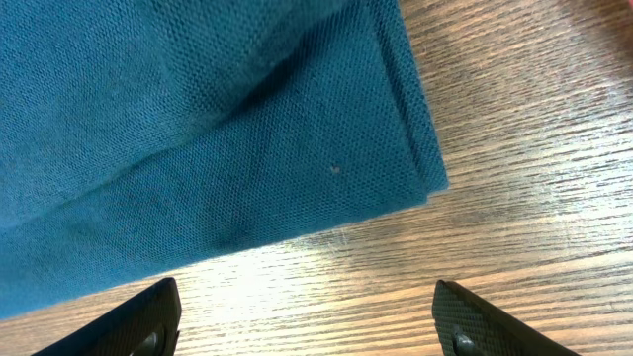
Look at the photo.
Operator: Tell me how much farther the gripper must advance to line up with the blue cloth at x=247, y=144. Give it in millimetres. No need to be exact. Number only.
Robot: 20
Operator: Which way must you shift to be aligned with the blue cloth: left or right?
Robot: left
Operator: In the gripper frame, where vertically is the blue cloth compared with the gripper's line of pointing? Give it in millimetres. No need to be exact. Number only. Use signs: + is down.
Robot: -40
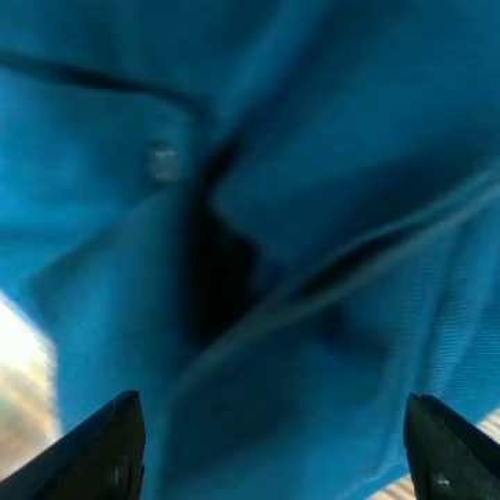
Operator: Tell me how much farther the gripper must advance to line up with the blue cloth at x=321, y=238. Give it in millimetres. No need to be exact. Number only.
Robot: 42
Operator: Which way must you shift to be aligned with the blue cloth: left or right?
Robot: right
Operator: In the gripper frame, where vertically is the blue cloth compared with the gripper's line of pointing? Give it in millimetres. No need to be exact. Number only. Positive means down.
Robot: -22
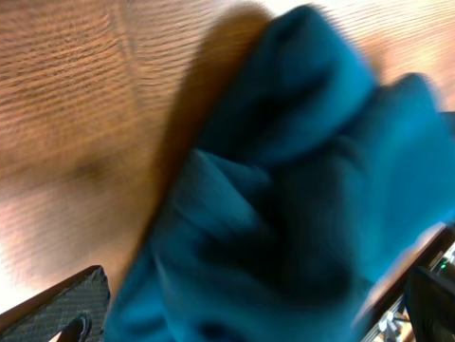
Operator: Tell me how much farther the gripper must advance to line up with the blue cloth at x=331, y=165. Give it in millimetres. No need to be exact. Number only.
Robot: 38
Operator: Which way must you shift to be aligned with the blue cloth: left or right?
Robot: right
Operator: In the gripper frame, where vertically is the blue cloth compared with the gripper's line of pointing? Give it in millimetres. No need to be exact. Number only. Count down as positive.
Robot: -22
